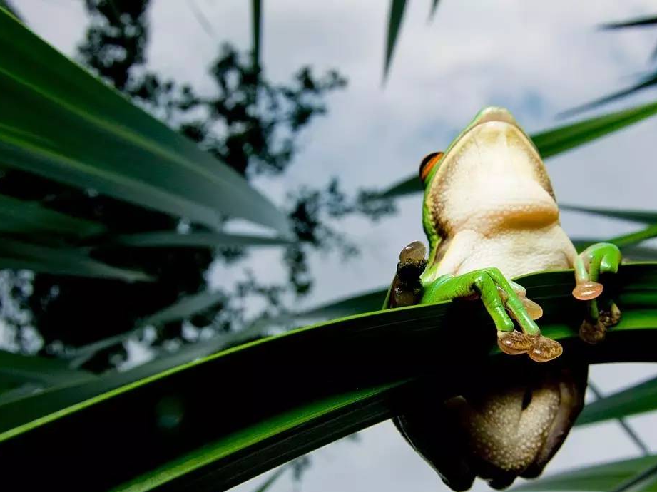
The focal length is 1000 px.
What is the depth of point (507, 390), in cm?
16.4
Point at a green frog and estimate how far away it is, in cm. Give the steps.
Pixel: (483, 266)
Endpoints: (493, 107), (503, 487)
Span in pixels = √((503 - 493)² + (487 - 107)²) = 380 px
Actual span ≈ 6.5 cm
Distance = focal length × actual span / span in pixels = 1000 × 6.5 / 380 = 17.1 cm
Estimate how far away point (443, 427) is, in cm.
16.8
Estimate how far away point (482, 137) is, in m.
0.19
